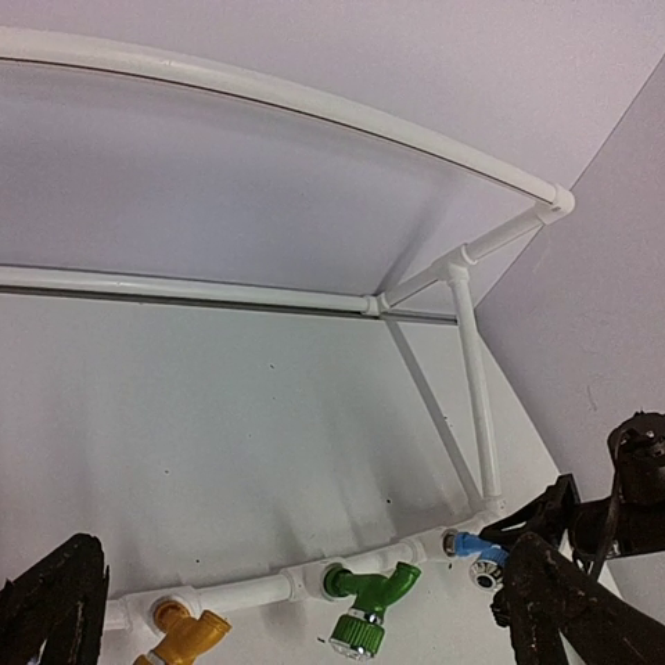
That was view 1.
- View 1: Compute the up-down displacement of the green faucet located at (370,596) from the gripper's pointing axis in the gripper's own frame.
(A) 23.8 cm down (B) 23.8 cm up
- (A)
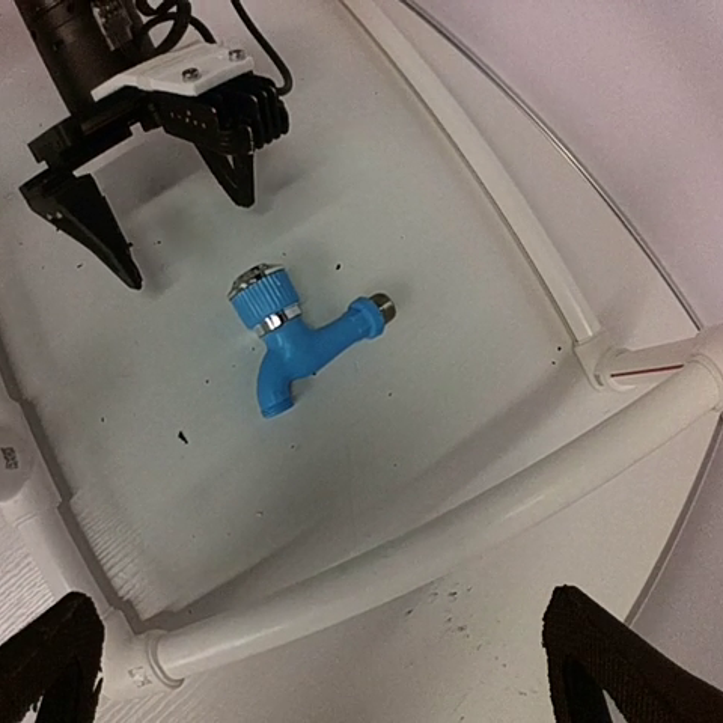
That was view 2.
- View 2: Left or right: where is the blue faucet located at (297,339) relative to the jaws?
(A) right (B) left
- (B)
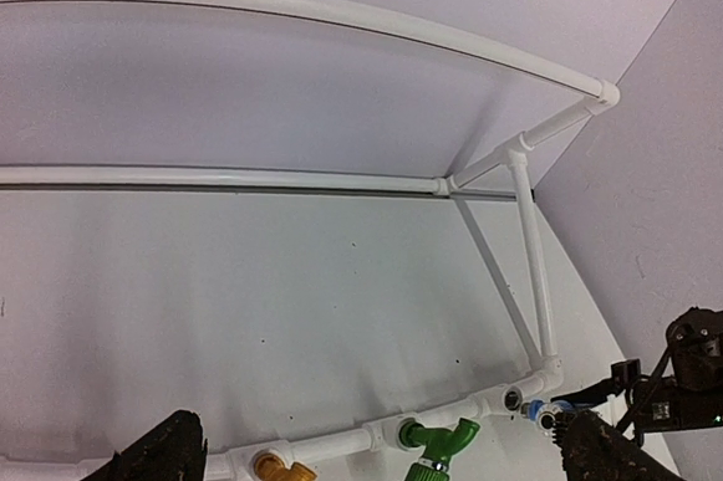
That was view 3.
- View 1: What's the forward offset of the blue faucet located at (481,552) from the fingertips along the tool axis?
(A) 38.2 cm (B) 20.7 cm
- (B)
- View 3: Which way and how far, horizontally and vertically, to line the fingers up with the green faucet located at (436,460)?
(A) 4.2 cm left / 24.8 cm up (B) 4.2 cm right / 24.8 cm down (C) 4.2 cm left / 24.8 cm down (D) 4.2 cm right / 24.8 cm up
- (B)
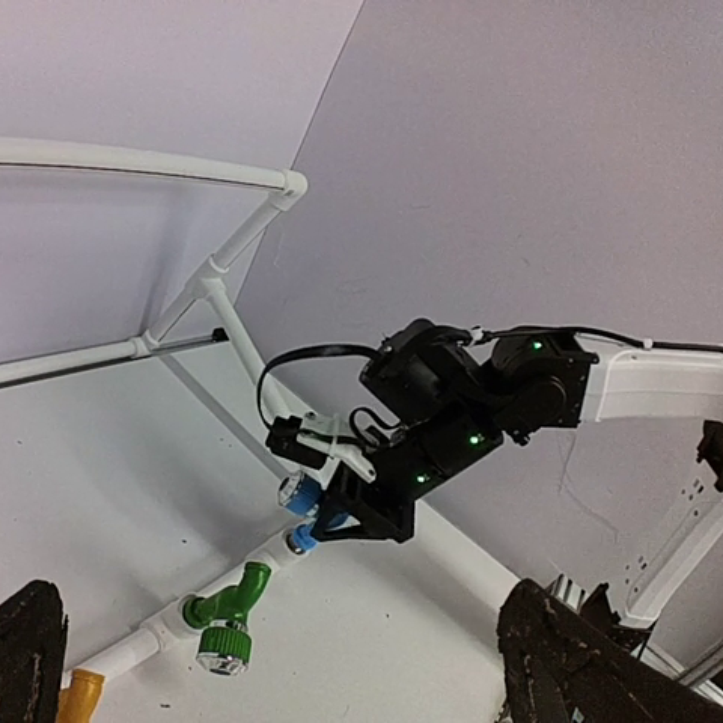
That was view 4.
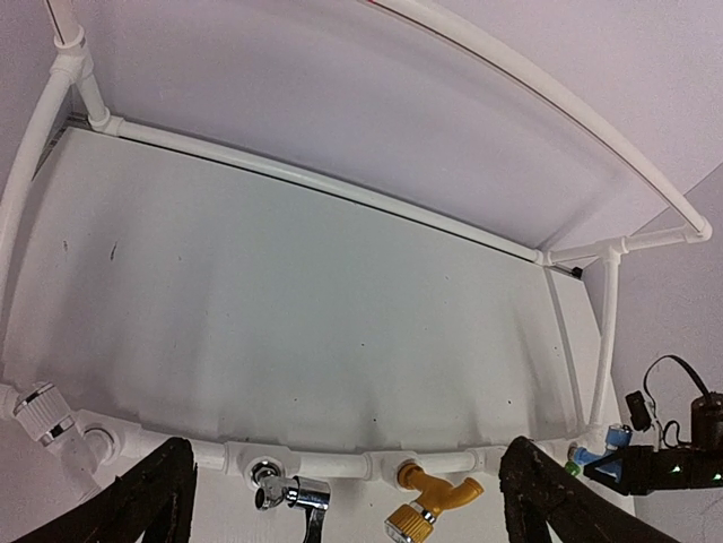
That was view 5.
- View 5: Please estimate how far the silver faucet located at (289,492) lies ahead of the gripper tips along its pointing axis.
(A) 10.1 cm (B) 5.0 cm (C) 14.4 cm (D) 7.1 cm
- (A)
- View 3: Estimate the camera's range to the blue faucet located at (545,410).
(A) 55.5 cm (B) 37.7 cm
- (B)
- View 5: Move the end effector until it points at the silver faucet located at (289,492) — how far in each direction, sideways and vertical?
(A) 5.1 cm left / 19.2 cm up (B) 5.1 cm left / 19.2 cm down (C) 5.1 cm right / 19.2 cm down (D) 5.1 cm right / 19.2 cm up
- (B)
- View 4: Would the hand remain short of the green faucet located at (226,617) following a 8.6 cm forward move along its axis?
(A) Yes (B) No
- (A)
